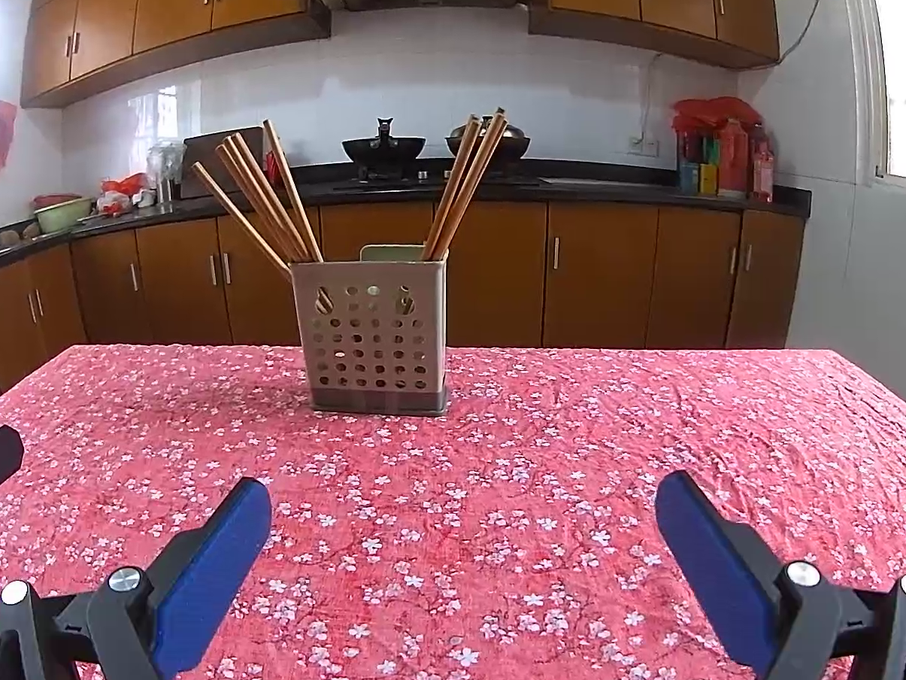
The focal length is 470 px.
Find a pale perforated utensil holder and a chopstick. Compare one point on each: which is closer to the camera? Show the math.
Pale perforated utensil holder: at (371, 316), depth ~ 38.1 cm
Chopstick: at (496, 125), depth ~ 30.6 cm
Comparison: 30.6 < 38.1
Answer: chopstick
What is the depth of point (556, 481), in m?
0.328
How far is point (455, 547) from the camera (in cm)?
26.7
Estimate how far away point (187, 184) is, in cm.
177.0
